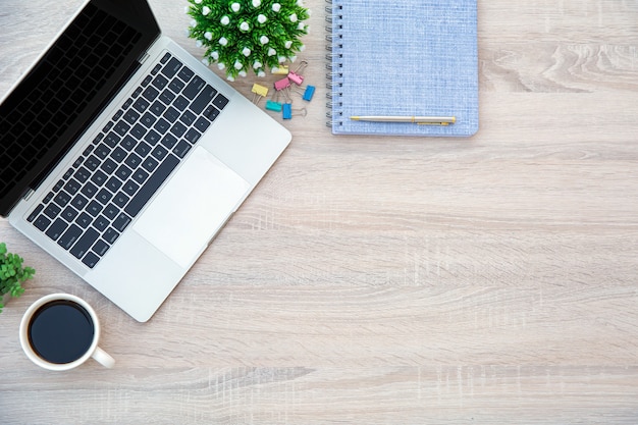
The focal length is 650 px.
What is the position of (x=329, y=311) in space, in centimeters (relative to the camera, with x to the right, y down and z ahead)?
(2, 14, 94)

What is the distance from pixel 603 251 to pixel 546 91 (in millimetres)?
254

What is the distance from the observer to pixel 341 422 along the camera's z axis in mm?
929

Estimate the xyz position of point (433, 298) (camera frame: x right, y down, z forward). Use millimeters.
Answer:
(167, 125, 951)

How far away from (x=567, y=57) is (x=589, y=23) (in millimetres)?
63

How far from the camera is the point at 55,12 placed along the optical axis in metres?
0.92

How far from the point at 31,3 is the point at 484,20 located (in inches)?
25.9

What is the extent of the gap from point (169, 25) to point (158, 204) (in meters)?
0.26

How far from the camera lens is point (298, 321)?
36.7 inches

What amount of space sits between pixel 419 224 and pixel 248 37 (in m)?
0.36

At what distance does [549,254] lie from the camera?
97 cm

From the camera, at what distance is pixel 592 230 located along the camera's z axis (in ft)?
3.19

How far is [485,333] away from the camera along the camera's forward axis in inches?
37.6

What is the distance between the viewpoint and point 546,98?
984mm

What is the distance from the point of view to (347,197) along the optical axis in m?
0.95

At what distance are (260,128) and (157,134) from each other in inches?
5.7

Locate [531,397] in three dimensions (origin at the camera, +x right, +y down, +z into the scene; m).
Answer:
(0.31, 0.27, 0.95)

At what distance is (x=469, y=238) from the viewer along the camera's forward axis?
3.14ft
